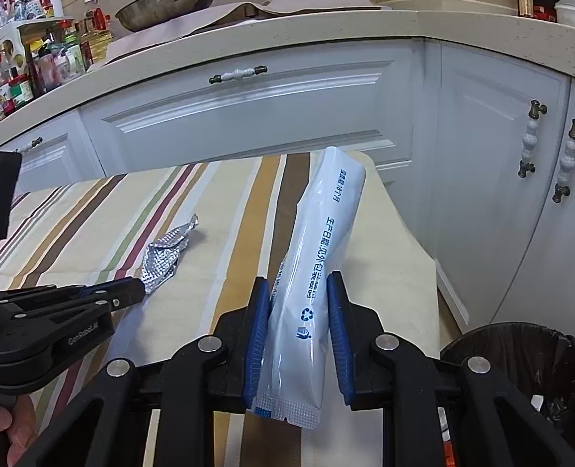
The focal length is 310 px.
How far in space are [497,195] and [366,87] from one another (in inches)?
14.11

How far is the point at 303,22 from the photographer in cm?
48.5

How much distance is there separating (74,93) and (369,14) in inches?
25.92

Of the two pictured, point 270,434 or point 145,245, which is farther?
point 145,245

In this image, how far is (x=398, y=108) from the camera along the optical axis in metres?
0.632

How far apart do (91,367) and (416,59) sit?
750 mm

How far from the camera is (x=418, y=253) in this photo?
0.217 m

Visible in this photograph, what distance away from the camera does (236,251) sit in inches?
9.72

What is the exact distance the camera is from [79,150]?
598mm

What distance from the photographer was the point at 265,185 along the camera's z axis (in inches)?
12.82

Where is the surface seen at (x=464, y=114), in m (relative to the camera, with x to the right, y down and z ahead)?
(0.341, -0.225, 0.483)

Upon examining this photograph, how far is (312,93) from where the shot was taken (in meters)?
0.594

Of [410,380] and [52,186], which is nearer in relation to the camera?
[410,380]

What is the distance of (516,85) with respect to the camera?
1.041 feet

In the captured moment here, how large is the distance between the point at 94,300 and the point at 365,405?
15.5 cm

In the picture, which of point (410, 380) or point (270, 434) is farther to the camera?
point (270, 434)

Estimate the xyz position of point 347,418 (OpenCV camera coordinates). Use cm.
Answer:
(2.9, 9.3, 13.1)

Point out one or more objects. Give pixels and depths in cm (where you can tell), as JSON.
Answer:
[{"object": "countertop", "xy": [342, 26], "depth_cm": 49.4}, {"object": "wrapper", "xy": [166, 257], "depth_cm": 23.9}, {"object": "white plastic pouch", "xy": [317, 254], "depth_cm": 12.1}, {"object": "black bag", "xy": [536, 378]}]
